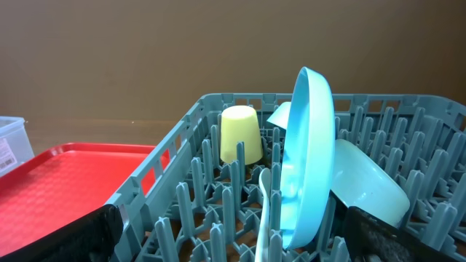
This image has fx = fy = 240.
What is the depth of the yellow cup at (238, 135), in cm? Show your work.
Physical size ≈ 6.5 cm
Edge pixels: (220, 135), (260, 135)
Size in pixels = 260 - 220 = 40 px
Distance = focal length × physical size / size in pixels = 240 × 6.5 / 40 = 39.0 cm
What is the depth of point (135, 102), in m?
0.672
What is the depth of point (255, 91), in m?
0.612
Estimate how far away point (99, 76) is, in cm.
65.3
